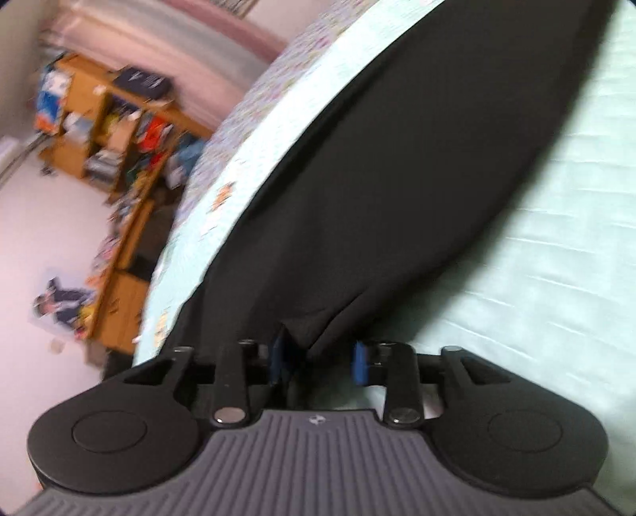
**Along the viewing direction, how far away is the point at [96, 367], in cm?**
Close to 136.7 cm.

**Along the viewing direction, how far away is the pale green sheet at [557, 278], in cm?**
Close to 9.6 cm.

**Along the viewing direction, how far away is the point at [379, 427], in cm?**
Close to 5.4 cm.

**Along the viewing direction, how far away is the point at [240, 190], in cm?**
Close to 51.3 cm.

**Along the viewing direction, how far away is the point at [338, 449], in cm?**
Close to 4.8 cm.

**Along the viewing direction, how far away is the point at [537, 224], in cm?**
Close to 11.1 cm.

